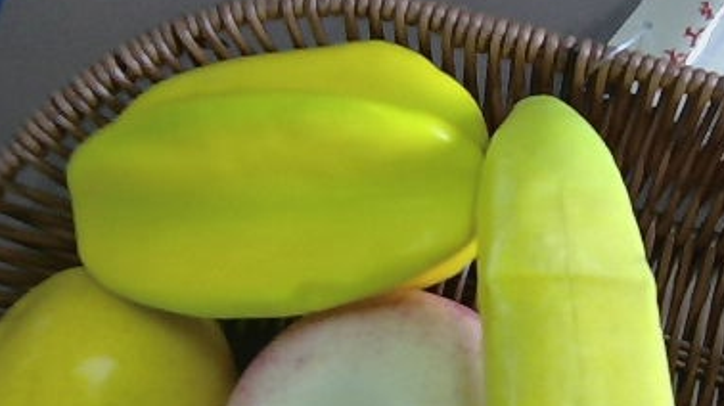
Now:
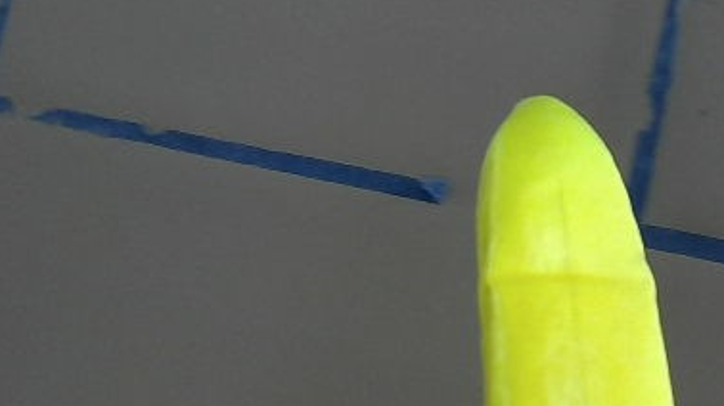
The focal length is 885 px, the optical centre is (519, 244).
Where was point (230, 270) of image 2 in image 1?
out of view
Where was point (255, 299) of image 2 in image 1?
out of view
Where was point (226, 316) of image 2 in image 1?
out of view
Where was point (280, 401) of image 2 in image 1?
out of view
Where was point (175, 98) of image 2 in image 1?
out of view
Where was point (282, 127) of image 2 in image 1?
out of view
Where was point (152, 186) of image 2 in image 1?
out of view
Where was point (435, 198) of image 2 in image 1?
out of view
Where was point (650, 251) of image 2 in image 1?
out of view
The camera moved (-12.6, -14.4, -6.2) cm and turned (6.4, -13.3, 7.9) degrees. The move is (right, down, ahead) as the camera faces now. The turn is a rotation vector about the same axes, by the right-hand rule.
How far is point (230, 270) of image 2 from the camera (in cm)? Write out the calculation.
In image 1: out of view, so can't triangulate
Depth ≈ 45.0 cm
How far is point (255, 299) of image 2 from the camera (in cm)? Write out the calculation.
In image 1: out of view, so can't triangulate
Depth ≈ 44.3 cm
